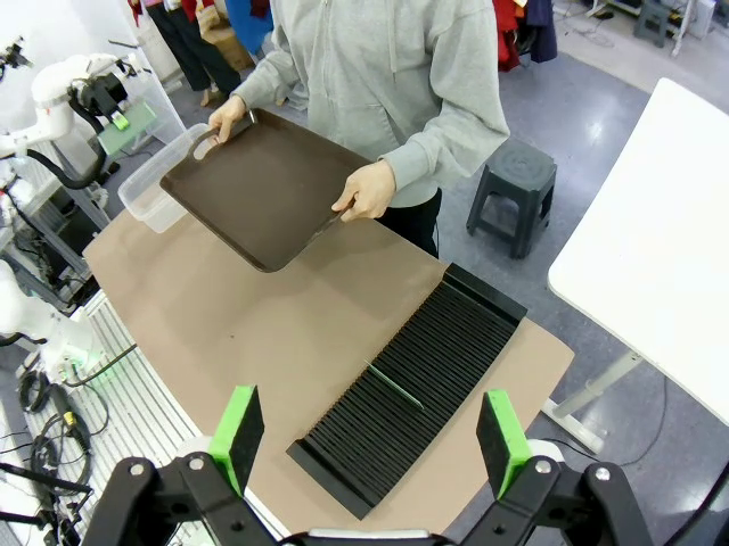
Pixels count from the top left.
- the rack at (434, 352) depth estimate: 0.73m
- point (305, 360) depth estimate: 0.78m
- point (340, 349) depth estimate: 0.78m
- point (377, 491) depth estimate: 0.62m
